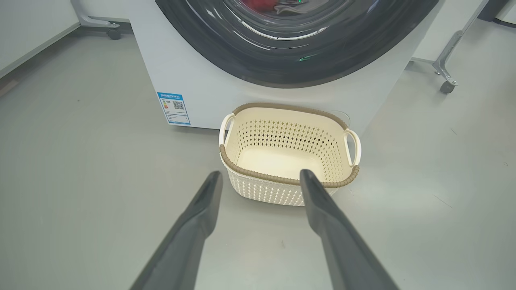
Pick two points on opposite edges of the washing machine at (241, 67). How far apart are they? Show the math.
Real span ≈ 55.4 cm
Edge pixels: (146, 67), (404, 67)
Apparent span = 404 − 146 = 258 px
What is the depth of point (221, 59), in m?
0.367
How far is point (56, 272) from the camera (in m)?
0.319
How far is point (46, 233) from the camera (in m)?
0.358
